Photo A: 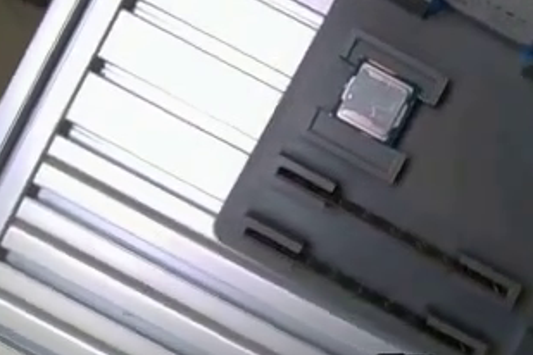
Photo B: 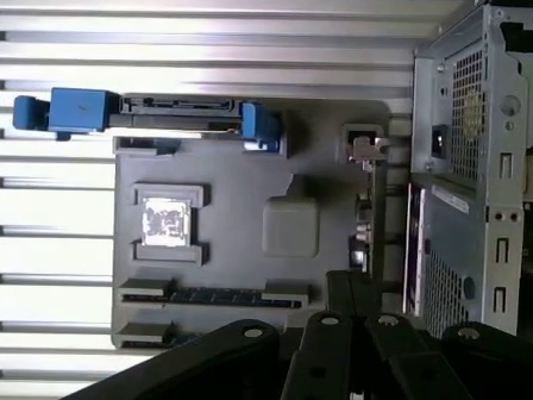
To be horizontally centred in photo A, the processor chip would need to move left.
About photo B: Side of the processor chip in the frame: left.
